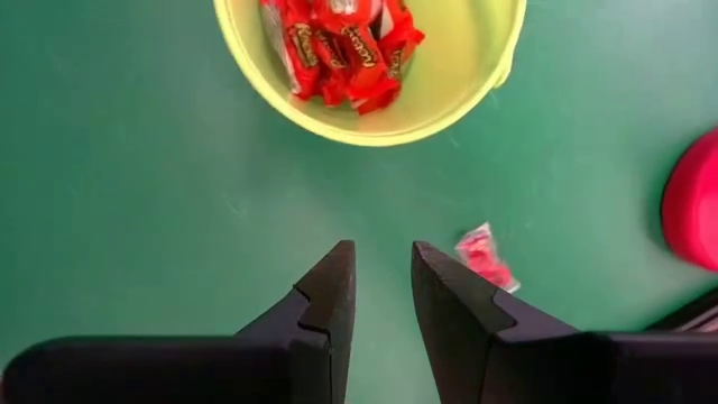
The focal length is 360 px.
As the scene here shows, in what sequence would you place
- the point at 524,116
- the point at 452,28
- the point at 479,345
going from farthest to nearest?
the point at 524,116, the point at 452,28, the point at 479,345

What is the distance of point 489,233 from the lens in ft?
1.07

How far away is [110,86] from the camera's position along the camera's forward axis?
0.26 meters

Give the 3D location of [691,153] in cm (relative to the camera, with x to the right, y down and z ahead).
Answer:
(31.4, -4.4, 33.7)

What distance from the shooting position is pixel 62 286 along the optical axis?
0.922ft

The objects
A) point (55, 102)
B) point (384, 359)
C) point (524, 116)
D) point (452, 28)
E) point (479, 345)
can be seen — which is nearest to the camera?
point (479, 345)

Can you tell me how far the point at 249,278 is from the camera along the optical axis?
0.992 feet

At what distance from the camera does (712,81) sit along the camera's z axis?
33.2 centimetres

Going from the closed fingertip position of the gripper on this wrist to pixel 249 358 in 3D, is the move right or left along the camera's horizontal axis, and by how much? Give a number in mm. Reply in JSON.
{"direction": "left", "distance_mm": 21}

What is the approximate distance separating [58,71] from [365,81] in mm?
214

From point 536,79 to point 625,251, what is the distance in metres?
0.20

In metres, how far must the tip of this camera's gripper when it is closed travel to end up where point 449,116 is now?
0.10

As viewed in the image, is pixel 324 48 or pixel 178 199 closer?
pixel 324 48

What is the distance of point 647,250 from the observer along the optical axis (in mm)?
358

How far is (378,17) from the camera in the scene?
240mm

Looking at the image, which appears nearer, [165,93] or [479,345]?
[479,345]

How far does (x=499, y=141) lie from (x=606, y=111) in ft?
0.34

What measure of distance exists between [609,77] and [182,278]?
40.1 centimetres

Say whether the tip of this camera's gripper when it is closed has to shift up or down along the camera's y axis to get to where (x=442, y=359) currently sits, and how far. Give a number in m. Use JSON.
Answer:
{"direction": "down", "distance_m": 0.017}

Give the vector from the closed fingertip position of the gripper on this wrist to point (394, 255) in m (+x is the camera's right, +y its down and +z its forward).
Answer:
(0.022, 0.029, 0.209)

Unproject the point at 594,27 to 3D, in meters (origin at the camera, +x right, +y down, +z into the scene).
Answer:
(0.201, -0.146, 0.305)

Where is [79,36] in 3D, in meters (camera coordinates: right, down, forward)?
(-0.192, -0.114, 0.250)

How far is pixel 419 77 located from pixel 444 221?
12.9cm

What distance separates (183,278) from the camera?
0.965 feet

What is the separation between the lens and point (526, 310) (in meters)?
0.07

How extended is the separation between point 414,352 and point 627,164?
26.5 centimetres

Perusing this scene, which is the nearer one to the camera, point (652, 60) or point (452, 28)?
point (452, 28)
